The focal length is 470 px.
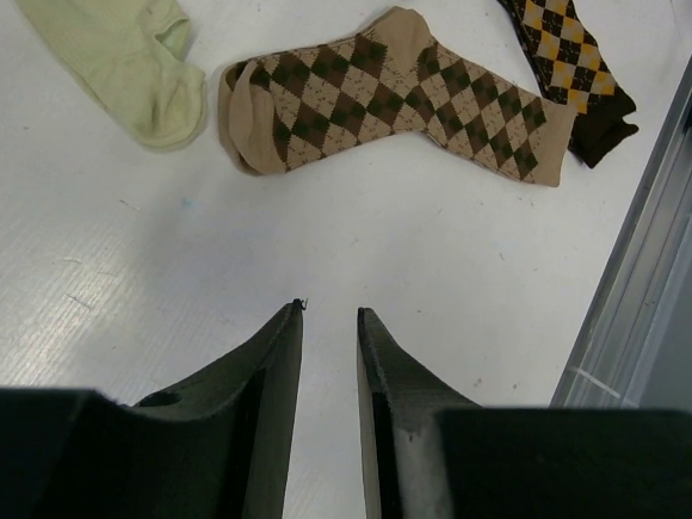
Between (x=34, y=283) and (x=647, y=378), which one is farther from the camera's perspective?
(x=647, y=378)

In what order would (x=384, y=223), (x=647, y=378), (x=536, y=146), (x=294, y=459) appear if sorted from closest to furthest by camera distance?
1. (x=294, y=459)
2. (x=384, y=223)
3. (x=536, y=146)
4. (x=647, y=378)

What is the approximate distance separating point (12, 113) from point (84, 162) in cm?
4.4

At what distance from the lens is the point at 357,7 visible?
352 millimetres

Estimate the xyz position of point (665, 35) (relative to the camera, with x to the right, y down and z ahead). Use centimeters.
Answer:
(34.2, -24.0, 49.4)

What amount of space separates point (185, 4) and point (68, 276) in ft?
0.620

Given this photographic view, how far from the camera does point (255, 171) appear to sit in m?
0.319

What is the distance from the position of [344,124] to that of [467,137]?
0.107m

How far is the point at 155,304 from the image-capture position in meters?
0.293

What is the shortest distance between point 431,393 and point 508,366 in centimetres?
35.2

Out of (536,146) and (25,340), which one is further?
(536,146)

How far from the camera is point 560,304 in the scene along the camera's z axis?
427 millimetres

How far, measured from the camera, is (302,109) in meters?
0.323

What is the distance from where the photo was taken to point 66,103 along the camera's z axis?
27.6cm

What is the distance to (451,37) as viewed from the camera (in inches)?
15.19

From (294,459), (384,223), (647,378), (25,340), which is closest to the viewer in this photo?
(25,340)

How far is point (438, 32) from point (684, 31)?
32.7cm

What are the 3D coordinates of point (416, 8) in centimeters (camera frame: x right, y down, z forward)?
(5.7, -20.1, 37.3)

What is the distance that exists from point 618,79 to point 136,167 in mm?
457

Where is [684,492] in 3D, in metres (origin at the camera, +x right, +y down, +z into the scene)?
(0.022, 0.015, 0.030)

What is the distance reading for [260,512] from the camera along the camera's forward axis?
0.298 ft

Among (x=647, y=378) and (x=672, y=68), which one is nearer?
(x=647, y=378)

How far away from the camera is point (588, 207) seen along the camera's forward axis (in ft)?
1.457
